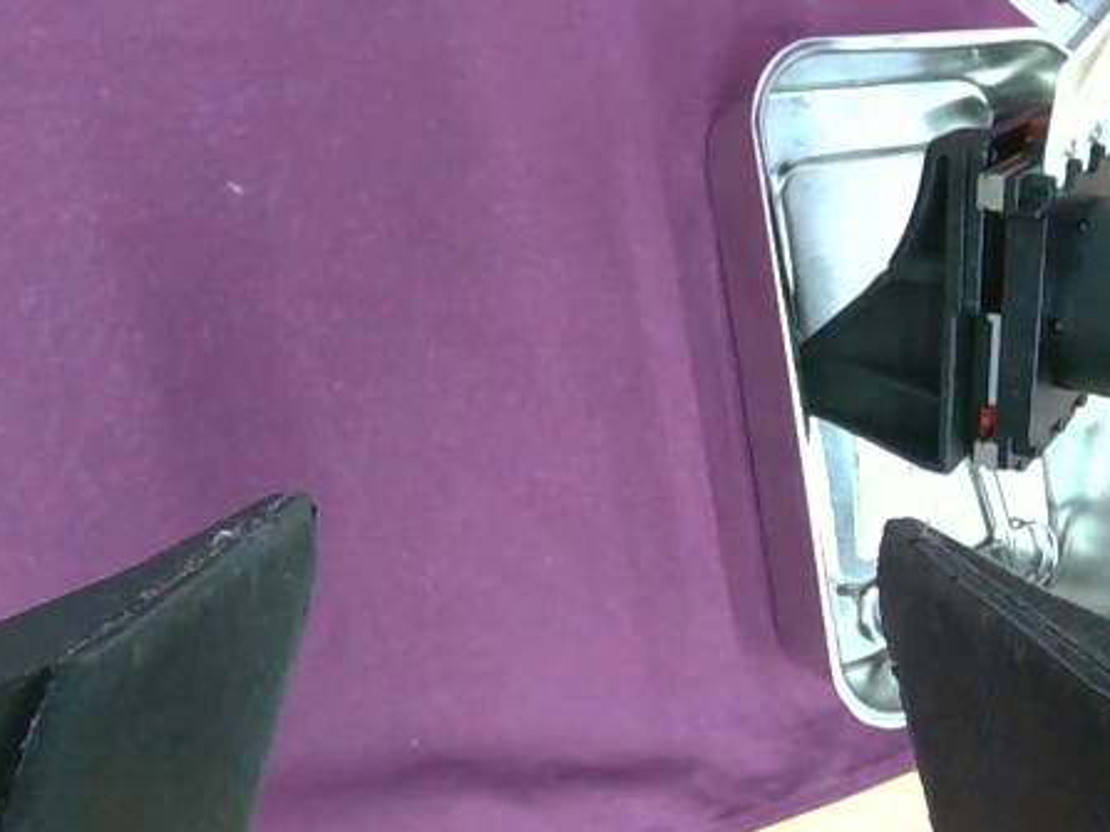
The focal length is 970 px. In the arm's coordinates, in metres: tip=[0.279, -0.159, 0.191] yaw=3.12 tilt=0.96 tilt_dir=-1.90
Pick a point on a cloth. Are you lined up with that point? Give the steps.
Cloth: at (281, 175)
Spot straight below the gripper: (386, 471)
Error right in the image: about -0.035 m
Error up in the image: about 0.090 m
Image right, in the arm's axes = (cos(yaw), sin(yaw)) = (cos(3.12), sin(3.12)) = (-1.000, 0.022)
Image up, in the arm's axes = (-sin(yaw), cos(yaw)) = (-0.022, -1.000)
Move = error right * image right + error up * image up = -0.035 * (-1.000, 0.022) + 0.090 * (-0.022, -1.000) = (0.033, -0.091) m
Target = tip + move = (0.279, -0.159) + (0.033, -0.091) = (0.312, -0.250) m
Length of the move = sqrt(0.033^2 + (-0.091)^2) = 0.097 m
Lined up (within 0.02 m)? 0.097 >= 0.02, so no
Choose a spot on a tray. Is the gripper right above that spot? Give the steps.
Tray: at (843, 150)
Spot straight below the gripper: (386, 471)
Error right in the image: about 0.172 m
Error up in the image: about 0.125 m
Image right, in the arm's axes = (cos(yaw), sin(yaw)) = (cos(3.12), sin(3.12)) = (-1.000, 0.022)
Image up, in the arm's axes = (-sin(yaw), cos(yaw)) = (-0.022, -1.000)
Move = error right * image right + error up * image up = 0.172 * (-1.000, 0.022) + 0.125 * (-0.022, -1.000) = (-0.175, -0.121) m
Target = tip + move = (0.279, -0.159) + (-0.175, -0.121) = (0.104, -0.280) m
Length of the move = sqrt((-0.175)^2 + (-0.121)^2) = 0.213 m
Lined up (within 0.02 m)? 0.213 >= 0.02, so no
